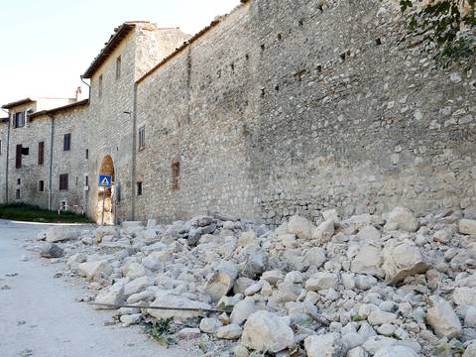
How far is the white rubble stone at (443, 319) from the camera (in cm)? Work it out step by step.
Opposite edges: (431, 296), (458, 336)
Physical size ≈ 38.4 cm
Size in pixels = √((458 - 431)² + (336 - 296)²) = 48 px
Focal length ≈ 450 px
Distance = focal length · physical size / size in pixels = 450 · 38.4 / 48 = 360.0 cm
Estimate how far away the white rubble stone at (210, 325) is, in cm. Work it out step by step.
Opposite edges: (199, 325), (222, 325)
Physical size ≈ 21.7 cm
Size in pixels = 222 - 199 = 23 px
Distance = focal length · physical size / size in pixels = 450 · 21.7 / 23 = 424.6 cm
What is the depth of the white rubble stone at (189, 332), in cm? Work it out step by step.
Opposite edges: (177, 333), (200, 333)
Physical size ≈ 21.1 cm
Size in pixels = 200 - 177 = 23 px
Distance = focal length · physical size / size in pixels = 450 · 21.1 / 23 = 412.8 cm
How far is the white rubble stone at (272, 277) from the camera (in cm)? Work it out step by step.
Opposite edges: (260, 277), (283, 277)
Physical size ≈ 25.9 cm
Size in pixels = 283 - 260 = 23 px
Distance = focal length · physical size / size in pixels = 450 · 25.9 / 23 = 506.7 cm
